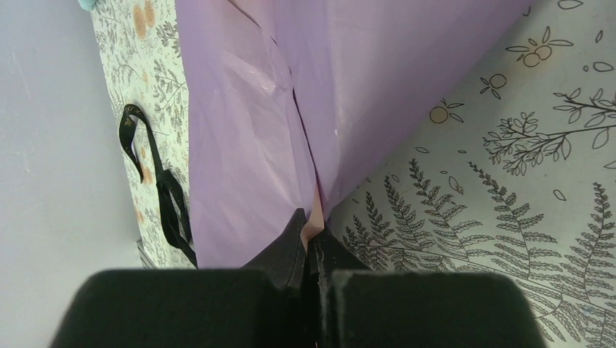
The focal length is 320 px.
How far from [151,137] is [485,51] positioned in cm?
44.9

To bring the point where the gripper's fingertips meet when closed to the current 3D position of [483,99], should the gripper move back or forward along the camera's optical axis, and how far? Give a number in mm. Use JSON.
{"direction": "back", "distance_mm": 20}

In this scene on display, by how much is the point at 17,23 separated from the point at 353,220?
0.656 m

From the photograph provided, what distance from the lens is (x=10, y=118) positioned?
1.754 feet

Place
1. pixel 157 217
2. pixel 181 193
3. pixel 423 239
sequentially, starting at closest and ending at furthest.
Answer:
pixel 423 239
pixel 181 193
pixel 157 217

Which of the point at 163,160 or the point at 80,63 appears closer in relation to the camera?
the point at 163,160

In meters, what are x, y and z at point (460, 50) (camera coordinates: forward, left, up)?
(0.118, -0.057, 0.048)

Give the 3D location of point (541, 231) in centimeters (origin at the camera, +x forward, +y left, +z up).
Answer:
(12.6, -9.4, -2.2)

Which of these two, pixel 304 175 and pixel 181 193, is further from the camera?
pixel 181 193

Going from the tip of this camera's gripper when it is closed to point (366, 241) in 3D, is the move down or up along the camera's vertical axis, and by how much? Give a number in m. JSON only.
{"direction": "down", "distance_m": 0.022}

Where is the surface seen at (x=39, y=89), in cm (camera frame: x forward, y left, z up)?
(54.9, 48.0, 15.6)

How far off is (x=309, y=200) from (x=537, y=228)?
9.4 cm

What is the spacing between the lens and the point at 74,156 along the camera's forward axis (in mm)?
612

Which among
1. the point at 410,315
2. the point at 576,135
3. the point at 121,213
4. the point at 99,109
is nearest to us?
the point at 410,315

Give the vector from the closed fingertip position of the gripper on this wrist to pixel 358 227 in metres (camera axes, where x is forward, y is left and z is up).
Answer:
(0.051, -0.031, -0.013)

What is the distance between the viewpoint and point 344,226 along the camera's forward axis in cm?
20.9

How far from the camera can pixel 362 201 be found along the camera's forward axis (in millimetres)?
191

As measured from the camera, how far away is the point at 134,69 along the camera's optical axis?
0.437 m

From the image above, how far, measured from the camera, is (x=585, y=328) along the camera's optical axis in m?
0.124

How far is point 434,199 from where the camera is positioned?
6.20 inches

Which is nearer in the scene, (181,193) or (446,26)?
(446,26)

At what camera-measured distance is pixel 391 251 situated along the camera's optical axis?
0.609ft

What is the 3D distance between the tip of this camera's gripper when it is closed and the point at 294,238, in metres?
0.047

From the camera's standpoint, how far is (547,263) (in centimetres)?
12.7

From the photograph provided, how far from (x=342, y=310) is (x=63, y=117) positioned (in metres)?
0.733

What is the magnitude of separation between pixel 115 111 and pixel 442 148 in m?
0.619

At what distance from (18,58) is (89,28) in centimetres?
12.2
